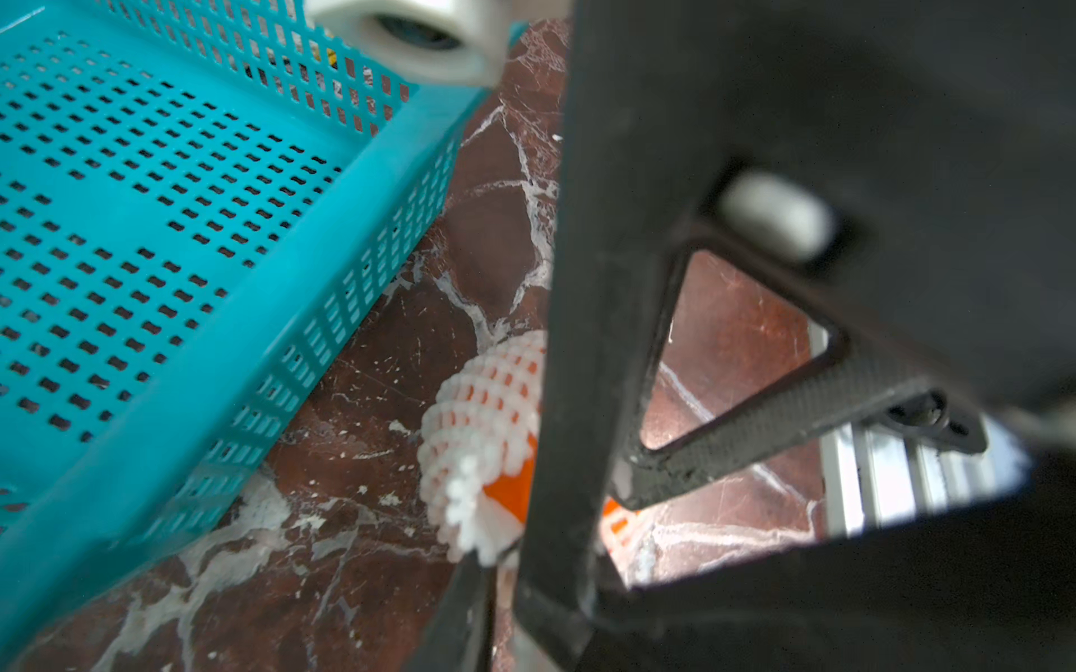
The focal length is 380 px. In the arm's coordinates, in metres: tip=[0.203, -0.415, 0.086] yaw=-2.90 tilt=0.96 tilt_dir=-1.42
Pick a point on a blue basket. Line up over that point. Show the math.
Blue basket: pixel (226, 166)
Spot straight below the gripper: (513, 547)
Offset right in the picture ≈ -0.166 m
Offset up in the picture ≈ 0.178 m
Picture right, in the arm's axes = (cos(yaw), sin(yaw)) = (cos(-2.90), sin(-2.90)) = (-0.971, -0.239)
Picture up, in the arm's axes = (-sin(yaw), cos(yaw)) = (0.239, -0.971)
Move = offset right × picture right + offset up × picture up = -0.166 × (-0.971, -0.239) + 0.178 × (0.239, -0.971) = (0.204, -0.133) m
Goal = tip + move = (0.203, -0.415) + (0.204, -0.133) = (0.407, -0.548) m
Length of the move = √(0.204² + (-0.133)²) = 0.244 m
Lined up before the move (within 0.02 m)? 0.244 ≥ 0.02, so no
